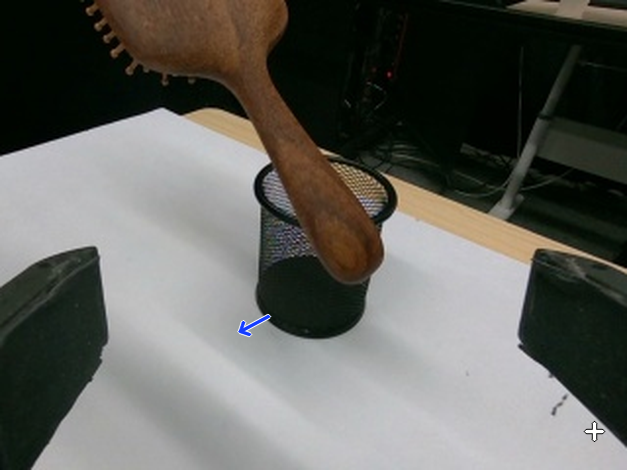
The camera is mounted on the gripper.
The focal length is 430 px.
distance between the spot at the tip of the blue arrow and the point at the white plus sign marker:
22.3 centimeters.
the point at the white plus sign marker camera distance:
26.6 centimeters.
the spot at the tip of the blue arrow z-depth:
29.3 centimeters.
